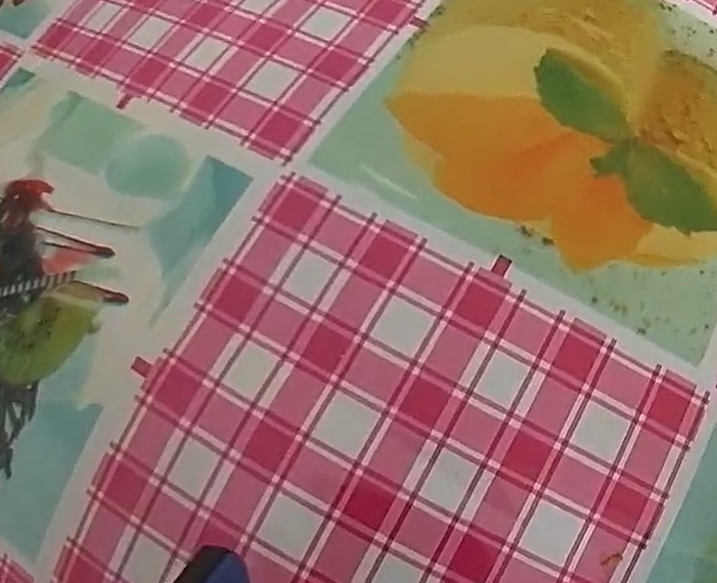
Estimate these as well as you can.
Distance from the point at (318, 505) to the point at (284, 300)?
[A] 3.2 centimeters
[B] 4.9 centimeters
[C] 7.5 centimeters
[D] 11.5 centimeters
B
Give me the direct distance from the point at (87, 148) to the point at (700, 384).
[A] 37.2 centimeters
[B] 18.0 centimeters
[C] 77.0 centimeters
B
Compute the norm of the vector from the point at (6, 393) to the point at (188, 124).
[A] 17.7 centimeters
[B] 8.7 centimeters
B
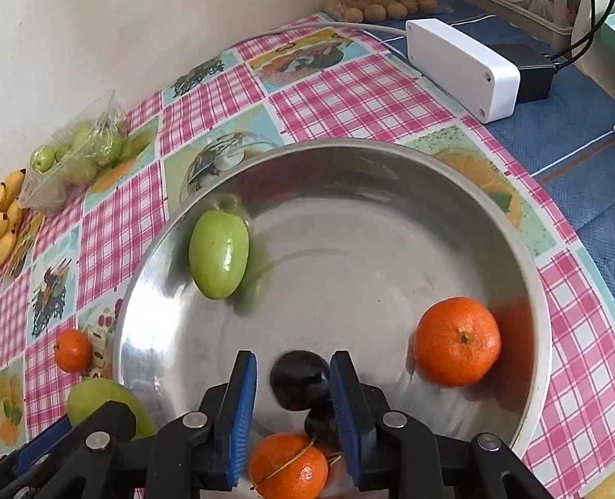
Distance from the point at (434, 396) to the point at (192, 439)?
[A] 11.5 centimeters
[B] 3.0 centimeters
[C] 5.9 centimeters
A
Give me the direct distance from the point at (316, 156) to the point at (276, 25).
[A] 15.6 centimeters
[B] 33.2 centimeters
B
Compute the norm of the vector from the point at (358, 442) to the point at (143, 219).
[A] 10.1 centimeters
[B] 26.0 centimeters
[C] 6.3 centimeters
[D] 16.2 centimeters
B
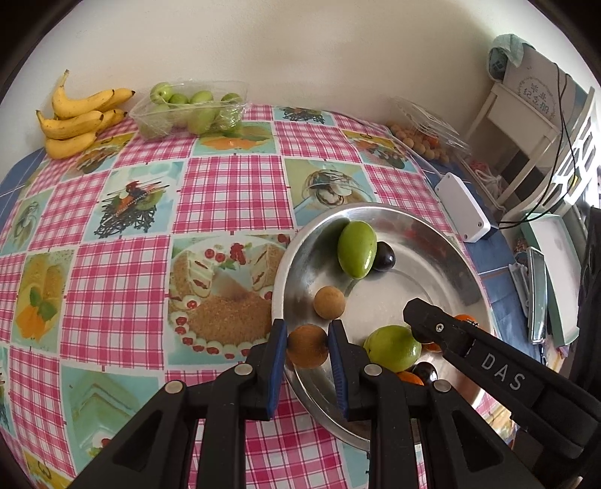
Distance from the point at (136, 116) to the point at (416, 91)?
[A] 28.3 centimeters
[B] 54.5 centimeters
B
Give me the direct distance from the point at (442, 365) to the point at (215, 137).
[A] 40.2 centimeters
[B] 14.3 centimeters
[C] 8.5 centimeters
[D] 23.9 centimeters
A
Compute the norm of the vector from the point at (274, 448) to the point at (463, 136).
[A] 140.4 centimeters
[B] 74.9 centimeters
B
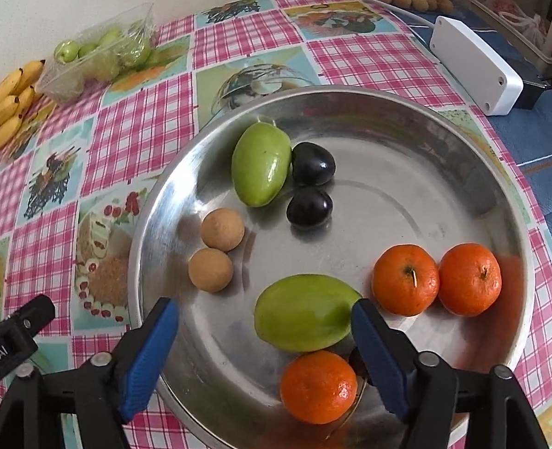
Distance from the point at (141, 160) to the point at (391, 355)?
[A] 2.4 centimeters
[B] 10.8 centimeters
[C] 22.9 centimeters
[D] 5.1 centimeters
C
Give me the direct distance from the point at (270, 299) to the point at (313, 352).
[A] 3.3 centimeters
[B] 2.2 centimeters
A
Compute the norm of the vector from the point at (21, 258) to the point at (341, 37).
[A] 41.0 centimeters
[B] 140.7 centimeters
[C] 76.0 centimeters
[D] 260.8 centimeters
A
